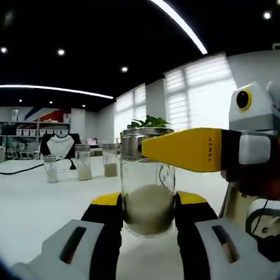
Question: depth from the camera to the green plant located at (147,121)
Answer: 1.05 meters

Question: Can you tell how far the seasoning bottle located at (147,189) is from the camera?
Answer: 0.08 meters

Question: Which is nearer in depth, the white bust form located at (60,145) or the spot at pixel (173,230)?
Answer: the spot at pixel (173,230)

